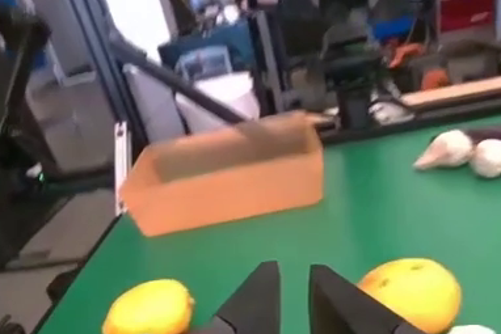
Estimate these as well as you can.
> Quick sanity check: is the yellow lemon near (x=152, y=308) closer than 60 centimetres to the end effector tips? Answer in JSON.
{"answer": true}
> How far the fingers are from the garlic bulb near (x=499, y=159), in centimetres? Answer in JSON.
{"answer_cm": 44.0}
